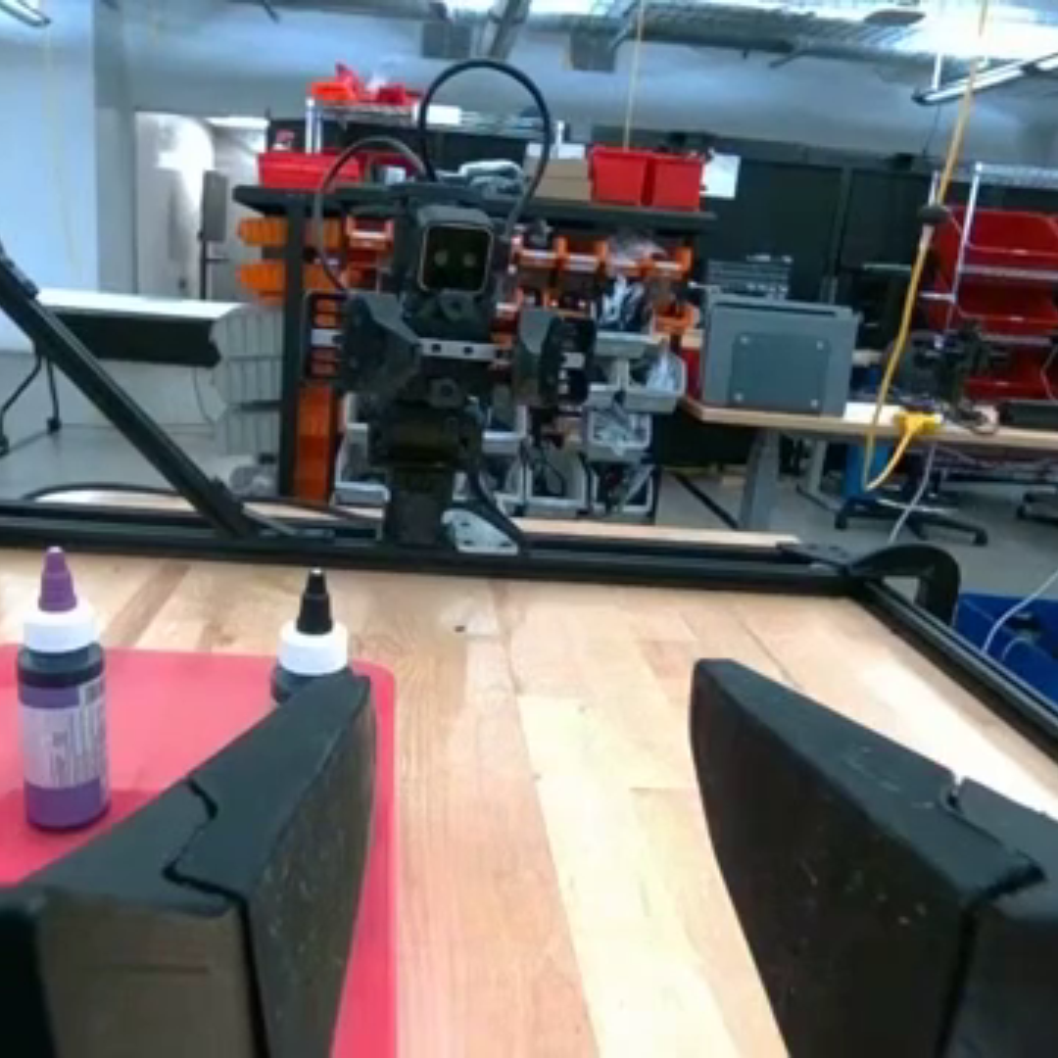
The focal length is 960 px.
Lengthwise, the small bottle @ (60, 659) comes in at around 5 inches.
